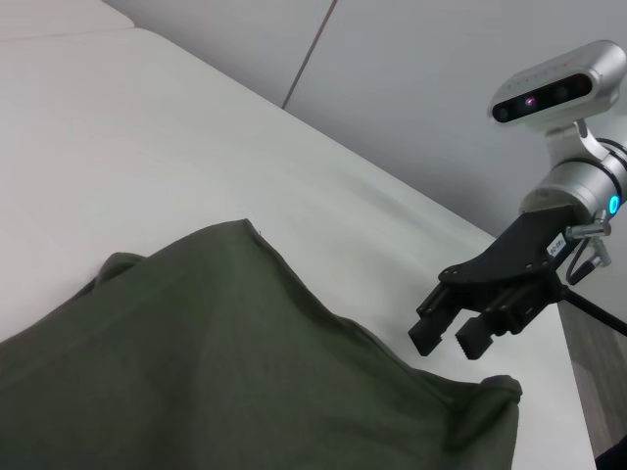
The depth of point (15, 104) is 18.1 in.
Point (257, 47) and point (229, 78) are 2.3 in apart.
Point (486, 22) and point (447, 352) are 16.5 in apart.
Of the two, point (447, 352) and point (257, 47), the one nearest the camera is point (447, 352).
